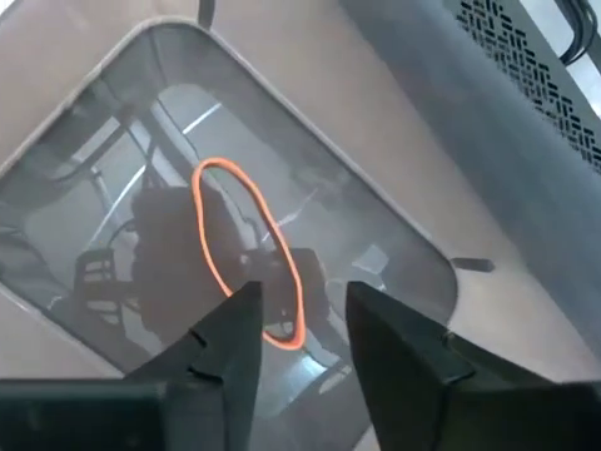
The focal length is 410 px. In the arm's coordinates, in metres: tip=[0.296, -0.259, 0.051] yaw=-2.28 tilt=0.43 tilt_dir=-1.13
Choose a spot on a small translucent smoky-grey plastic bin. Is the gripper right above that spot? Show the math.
Small translucent smoky-grey plastic bin: at (49, 163)
Spot straight below the gripper: (266, 277)
Offset right in the picture: about -0.080 m
Offset up in the picture: about 0.042 m
Picture right, in the arm's axes = (cos(yaw), sin(yaw)) = (cos(-2.28), sin(-2.28)) = (-0.651, -0.759)
Picture up, in the arm's axes = (-sin(yaw), cos(yaw)) = (0.759, -0.651)
Move = offset right * picture right + offset up * picture up = -0.080 * (-0.651, -0.759) + 0.042 * (0.759, -0.651) = (0.084, 0.033) m
New position = tip + move = (0.296, -0.259) + (0.084, 0.033) = (0.380, -0.226) m
Length of the move = sqrt(0.084^2 + 0.033^2) = 0.090 m
Lined up (within 0.02 m)? 0.090 >= 0.02, so no
